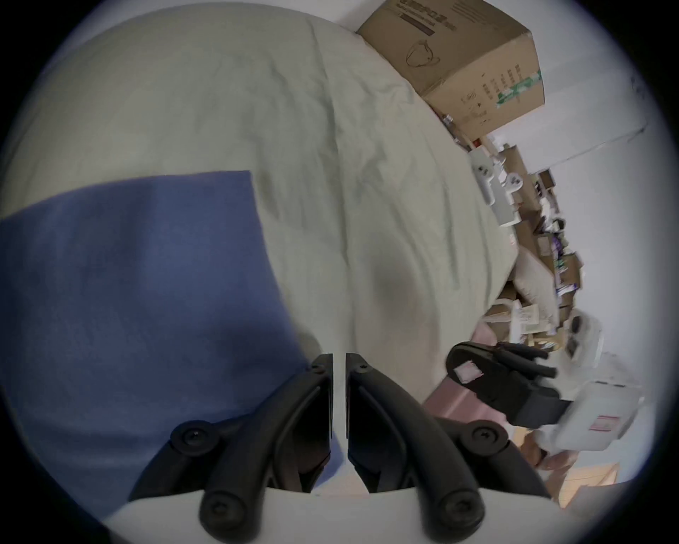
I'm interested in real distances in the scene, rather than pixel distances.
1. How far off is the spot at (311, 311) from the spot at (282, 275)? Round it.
0.03 meters
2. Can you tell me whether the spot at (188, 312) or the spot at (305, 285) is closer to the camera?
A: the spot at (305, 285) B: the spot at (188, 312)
B
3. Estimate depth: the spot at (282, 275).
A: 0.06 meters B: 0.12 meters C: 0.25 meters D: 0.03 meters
B
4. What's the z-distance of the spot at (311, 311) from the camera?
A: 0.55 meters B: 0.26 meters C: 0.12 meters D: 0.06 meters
C
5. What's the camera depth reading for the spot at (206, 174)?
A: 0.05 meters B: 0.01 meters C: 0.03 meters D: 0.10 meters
D
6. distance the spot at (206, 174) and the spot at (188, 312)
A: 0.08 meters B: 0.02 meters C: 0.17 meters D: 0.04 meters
A
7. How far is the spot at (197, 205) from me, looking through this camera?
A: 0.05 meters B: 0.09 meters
B
